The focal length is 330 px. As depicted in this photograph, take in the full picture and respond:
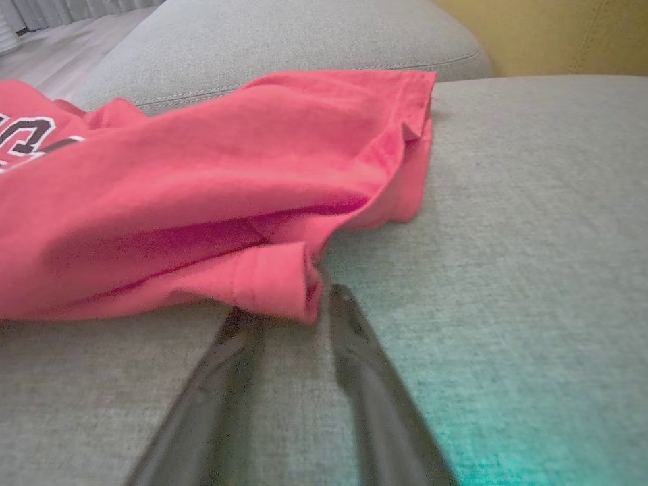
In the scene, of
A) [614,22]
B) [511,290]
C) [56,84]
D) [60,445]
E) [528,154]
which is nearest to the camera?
[60,445]

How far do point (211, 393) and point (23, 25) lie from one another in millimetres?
4228

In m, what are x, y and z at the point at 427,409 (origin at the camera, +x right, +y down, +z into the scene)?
(0.025, 0.041, 0.081)

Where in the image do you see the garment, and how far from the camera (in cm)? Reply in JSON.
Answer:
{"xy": [128, 196], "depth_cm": 7.6}

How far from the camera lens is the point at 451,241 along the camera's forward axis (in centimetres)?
12.1

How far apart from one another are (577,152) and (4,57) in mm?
3412

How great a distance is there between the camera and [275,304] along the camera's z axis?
8.0 centimetres

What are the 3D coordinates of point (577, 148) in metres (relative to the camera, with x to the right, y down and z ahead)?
(0.117, -0.044, 0.167)

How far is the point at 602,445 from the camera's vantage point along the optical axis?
75mm

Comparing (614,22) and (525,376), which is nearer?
(525,376)

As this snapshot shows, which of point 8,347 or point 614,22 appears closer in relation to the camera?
point 8,347

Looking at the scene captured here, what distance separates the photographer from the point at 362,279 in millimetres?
109

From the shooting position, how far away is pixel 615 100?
0.215 metres

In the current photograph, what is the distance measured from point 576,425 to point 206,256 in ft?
0.336

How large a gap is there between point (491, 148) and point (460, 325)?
0.105 metres

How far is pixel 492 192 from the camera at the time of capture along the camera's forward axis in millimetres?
141

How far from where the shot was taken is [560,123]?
0.186 meters

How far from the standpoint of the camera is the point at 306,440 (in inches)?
2.96
